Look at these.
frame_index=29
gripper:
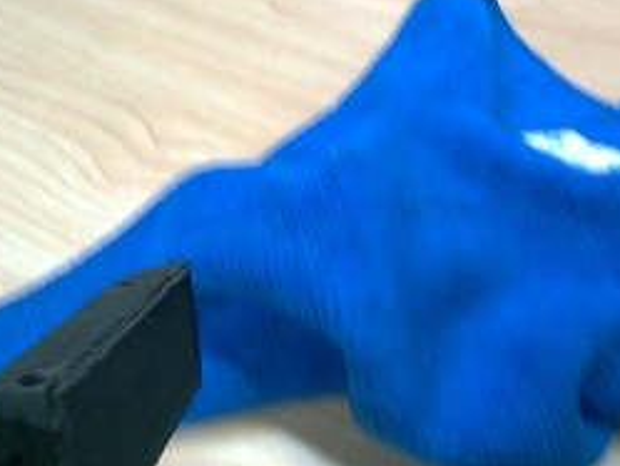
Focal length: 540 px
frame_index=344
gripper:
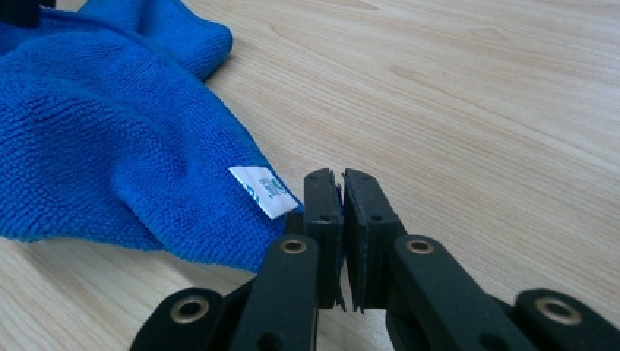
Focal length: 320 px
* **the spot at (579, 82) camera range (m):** 0.168
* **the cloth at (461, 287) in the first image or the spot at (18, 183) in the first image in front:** cloth at (461, 287) in the first image
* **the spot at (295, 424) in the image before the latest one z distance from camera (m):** 0.156
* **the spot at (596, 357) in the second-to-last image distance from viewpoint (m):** 0.133
